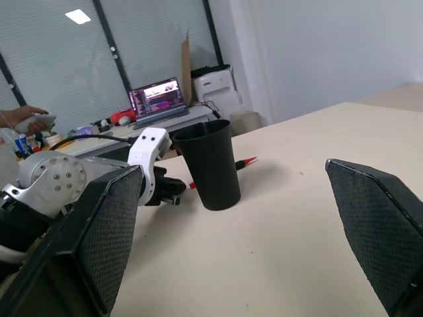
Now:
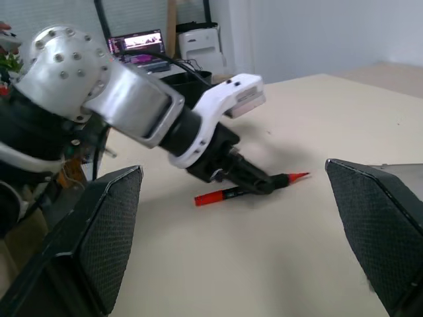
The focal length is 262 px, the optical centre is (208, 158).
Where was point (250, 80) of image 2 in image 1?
moved
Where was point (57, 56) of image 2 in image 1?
moved
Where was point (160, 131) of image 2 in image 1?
moved
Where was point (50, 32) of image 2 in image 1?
moved
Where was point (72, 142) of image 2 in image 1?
hidden
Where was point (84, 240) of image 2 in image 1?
on the gripper
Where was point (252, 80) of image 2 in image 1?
moved
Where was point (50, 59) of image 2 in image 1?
moved
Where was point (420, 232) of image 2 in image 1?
on the gripper
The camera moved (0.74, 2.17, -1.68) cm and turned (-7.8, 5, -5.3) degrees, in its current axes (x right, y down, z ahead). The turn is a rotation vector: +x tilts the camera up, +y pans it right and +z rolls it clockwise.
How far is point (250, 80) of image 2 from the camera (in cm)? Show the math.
In image 1: it moved, so can't triangulate
Estimated depth ≈ 27.2 cm
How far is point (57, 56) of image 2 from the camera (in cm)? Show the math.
In image 1: it moved, so can't triangulate
Estimated depth ≈ 19.0 cm
